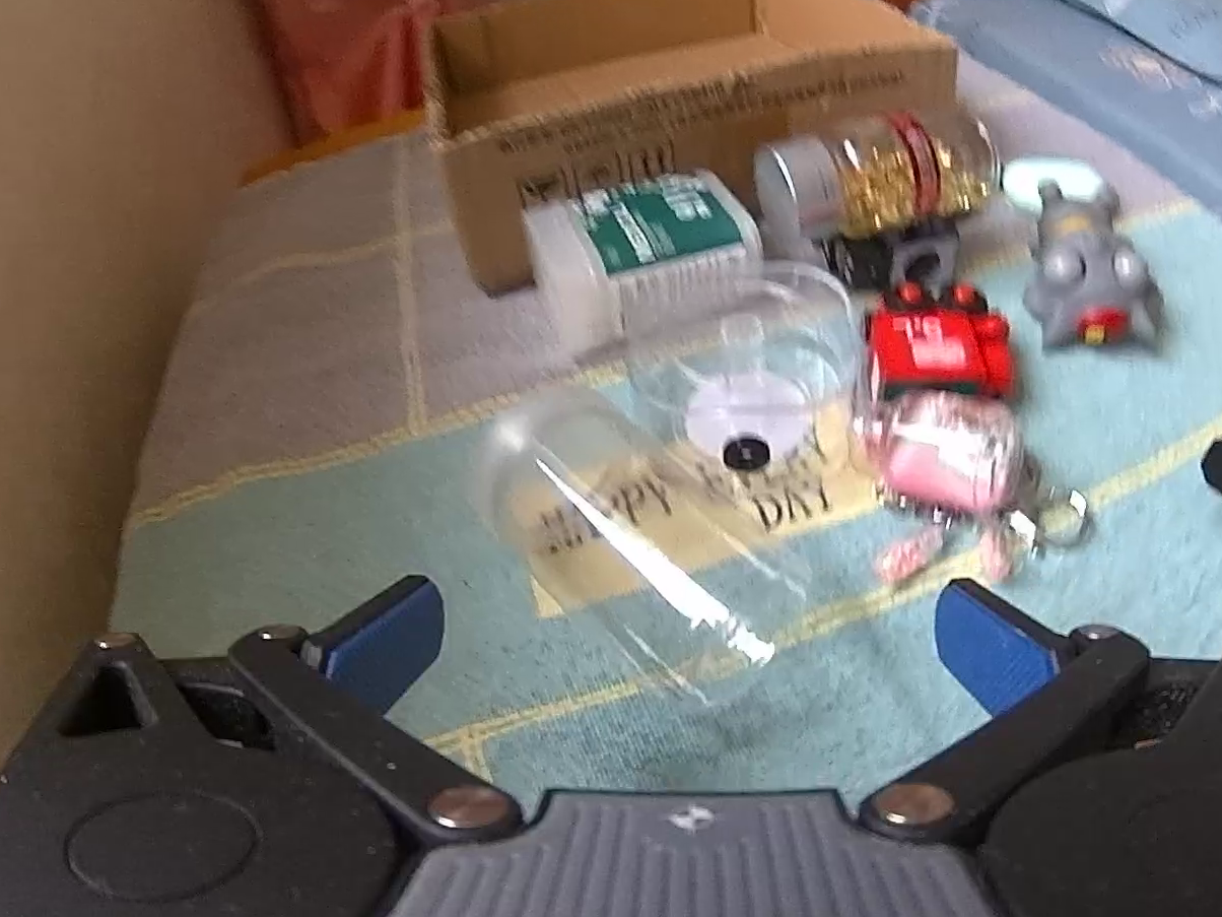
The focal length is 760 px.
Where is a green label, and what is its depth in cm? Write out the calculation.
Location: (639, 224)
Endpoints: (589, 236), (721, 203)
Size in the image = √((721 - 589)² + (236 - 203)²) = 136 px
Real size ≈ 5.4 cm
Distance from the camera = focal length · real size / size in the image = 760 · 5.4 / 136 = 30.2 cm
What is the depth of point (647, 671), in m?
0.200
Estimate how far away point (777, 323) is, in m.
0.284
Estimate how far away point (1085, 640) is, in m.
0.092
